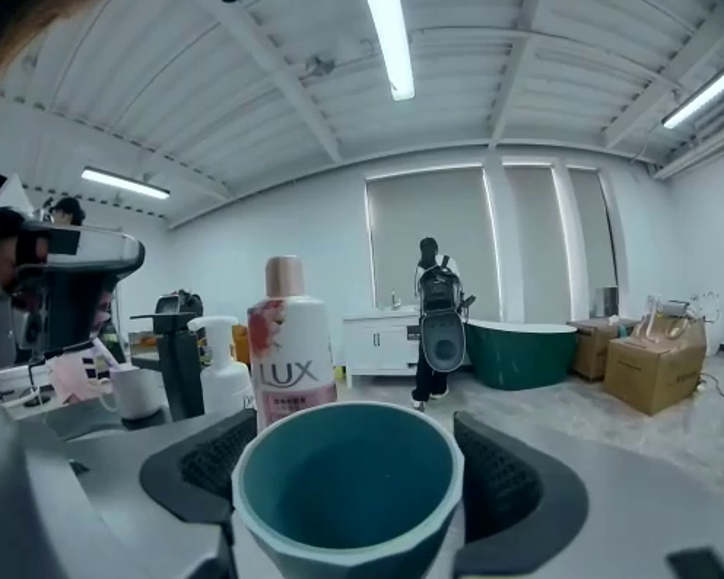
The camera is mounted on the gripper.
Where along the depth axis is the spot at <386, 142>, counting from the camera, in metres? No need to be exact. -> 2.7 m
whats closer to the camera the spot at <327, 299> or the spot at <403, 312> -> The spot at <403, 312>
how far is it the spot at <370, 270> to the spot at <318, 164>
Measure in metres. No need to be exact. -> 1.7 m
